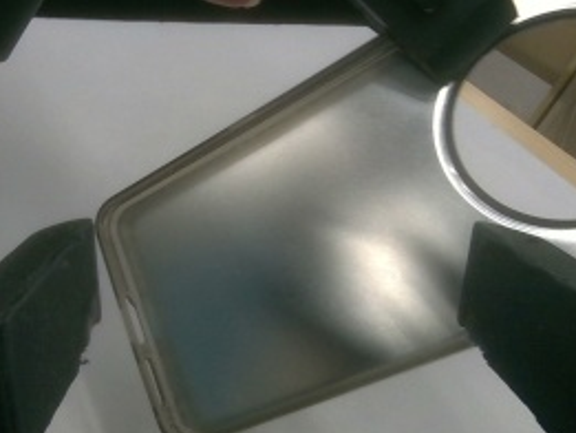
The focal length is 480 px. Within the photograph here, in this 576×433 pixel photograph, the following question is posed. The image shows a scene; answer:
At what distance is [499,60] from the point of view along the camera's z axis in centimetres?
192.7

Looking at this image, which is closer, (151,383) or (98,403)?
(151,383)

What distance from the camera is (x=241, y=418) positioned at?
14.2 centimetres

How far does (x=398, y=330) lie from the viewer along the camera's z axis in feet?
0.43

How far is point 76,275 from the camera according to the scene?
0.08 m

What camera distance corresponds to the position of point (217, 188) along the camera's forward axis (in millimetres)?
132

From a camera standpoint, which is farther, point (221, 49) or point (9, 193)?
point (221, 49)

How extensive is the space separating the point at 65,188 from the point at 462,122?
34.1 centimetres

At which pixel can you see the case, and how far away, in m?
[290,279], 0.137 m

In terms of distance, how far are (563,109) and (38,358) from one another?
1.83 metres

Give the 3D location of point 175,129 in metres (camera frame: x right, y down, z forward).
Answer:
(-0.075, -0.058, 0.311)

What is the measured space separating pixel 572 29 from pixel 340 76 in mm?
1722

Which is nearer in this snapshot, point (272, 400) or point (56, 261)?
point (56, 261)

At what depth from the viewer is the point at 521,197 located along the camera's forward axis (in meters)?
0.37

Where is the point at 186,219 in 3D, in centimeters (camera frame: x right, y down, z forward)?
(-2.9, 0.1, 13.4)

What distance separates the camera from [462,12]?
0.11 metres

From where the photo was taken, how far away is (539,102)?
5.468ft

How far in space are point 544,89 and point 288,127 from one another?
1861mm
